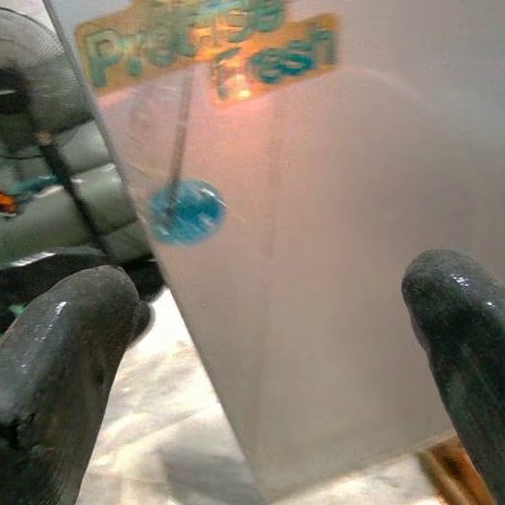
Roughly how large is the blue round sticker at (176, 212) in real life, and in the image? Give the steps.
True size ≈ 7.5 cm
Edges: (150, 212), (225, 212)
Size in the image = 225 - 150 = 75 px
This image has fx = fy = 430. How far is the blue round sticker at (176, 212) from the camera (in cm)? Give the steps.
Depth = focal length * true size / size in the image = 430 * 7.5 / 75 = 43.0 cm
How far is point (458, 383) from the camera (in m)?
0.08
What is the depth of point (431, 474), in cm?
82.6
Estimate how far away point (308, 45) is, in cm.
38.0
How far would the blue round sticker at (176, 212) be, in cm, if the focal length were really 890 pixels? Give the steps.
Depth = focal length * true size / size in the image = 890 * 7.5 / 75 = 89.0 cm
